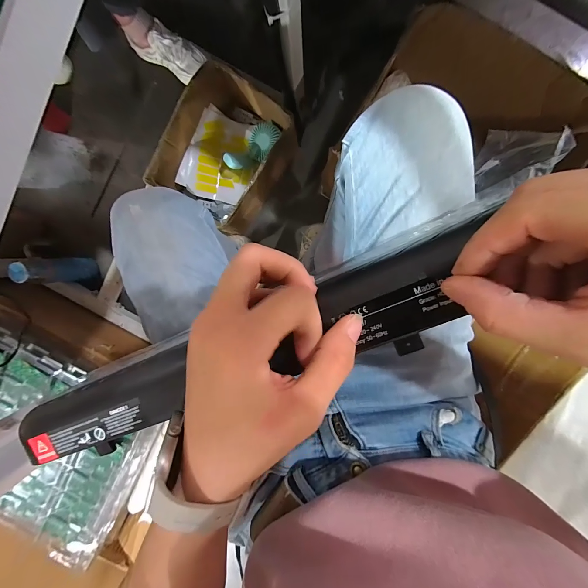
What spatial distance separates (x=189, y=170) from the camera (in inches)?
32.45

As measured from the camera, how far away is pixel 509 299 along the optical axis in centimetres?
12.3

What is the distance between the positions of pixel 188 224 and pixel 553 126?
0.66 metres

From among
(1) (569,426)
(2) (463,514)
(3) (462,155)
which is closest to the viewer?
(2) (463,514)

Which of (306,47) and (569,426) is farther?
(306,47)

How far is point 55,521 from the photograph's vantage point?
2.338ft

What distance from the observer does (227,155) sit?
2.532 feet

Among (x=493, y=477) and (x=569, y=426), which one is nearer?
(x=493, y=477)

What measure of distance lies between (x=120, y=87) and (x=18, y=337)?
80.0 centimetres

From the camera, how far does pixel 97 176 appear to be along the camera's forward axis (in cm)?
96.0

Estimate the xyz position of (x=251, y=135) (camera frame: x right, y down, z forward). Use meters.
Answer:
(-0.120, -0.441, 0.829)

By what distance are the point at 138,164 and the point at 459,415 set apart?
3.515 feet

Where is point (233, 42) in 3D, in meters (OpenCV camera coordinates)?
(-0.185, -0.765, 0.906)

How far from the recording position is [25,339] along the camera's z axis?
68.0cm

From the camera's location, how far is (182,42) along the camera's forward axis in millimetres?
708

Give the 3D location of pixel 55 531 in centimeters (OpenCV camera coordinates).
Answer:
(-57.4, 57.0, 71.5)

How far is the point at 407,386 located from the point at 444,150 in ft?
0.81

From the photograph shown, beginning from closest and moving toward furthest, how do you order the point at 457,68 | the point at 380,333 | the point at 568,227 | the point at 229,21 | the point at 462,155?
the point at 568,227 → the point at 380,333 → the point at 462,155 → the point at 457,68 → the point at 229,21

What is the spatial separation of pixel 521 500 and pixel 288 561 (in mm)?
208

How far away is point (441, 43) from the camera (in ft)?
1.77

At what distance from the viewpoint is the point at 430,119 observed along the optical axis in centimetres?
29.0

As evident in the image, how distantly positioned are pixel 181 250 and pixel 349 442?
279 millimetres

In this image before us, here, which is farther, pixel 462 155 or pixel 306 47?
pixel 306 47
